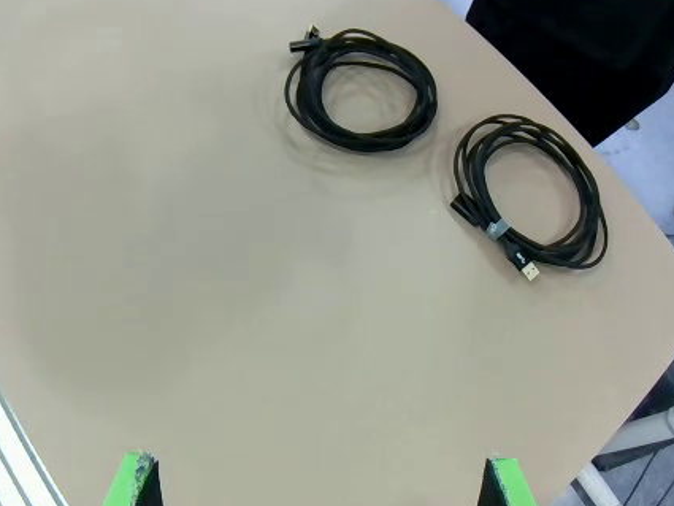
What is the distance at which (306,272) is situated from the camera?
0.46 metres

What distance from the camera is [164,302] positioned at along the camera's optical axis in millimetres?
433

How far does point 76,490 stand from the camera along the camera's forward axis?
14.31 inches

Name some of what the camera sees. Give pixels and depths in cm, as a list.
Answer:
- tabletop (191, 311): 43.4 cm

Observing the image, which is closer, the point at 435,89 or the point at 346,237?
the point at 346,237

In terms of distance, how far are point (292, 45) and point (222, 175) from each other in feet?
0.53

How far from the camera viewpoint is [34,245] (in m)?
0.43

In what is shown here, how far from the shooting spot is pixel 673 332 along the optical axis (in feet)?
1.65

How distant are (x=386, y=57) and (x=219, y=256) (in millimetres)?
276

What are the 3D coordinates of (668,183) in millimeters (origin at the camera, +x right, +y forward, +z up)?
(1182, 1791, 271)

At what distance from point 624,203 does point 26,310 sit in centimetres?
58.3

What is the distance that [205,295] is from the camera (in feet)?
1.45

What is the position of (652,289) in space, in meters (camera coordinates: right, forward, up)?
(0.321, 0.519, -0.030)

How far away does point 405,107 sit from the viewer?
0.55 metres

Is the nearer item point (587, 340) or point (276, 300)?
point (276, 300)

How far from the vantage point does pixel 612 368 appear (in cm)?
47.5

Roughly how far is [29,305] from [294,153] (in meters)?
0.26

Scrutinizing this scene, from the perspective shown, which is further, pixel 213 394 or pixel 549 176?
pixel 549 176
